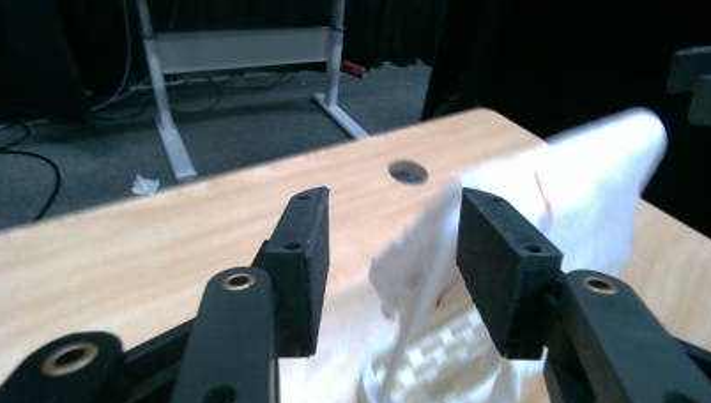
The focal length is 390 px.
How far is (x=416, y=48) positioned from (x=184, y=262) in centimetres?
247.6

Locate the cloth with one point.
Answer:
[593, 172]

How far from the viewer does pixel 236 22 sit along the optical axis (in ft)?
5.704

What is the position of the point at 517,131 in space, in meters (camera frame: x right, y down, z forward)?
(0.253, -0.109, 0.596)

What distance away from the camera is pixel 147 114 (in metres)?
1.676

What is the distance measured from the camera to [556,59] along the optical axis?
124.1cm

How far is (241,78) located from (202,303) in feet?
7.154

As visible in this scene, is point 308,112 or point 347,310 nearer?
point 347,310

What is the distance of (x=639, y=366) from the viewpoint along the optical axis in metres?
0.048

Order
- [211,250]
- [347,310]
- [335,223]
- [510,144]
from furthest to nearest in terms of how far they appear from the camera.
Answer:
[510,144] → [335,223] → [211,250] → [347,310]

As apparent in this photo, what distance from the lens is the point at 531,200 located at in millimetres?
143

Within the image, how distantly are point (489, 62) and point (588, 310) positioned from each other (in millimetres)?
1537

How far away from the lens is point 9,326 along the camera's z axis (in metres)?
0.275

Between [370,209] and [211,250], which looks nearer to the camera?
[211,250]

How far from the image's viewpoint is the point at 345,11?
83.56 inches

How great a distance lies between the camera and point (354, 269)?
0.352m

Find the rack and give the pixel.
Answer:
(434, 357)

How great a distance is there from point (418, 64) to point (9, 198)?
2.230 m

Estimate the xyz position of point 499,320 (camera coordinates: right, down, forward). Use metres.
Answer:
(0.030, 0.025, 0.080)
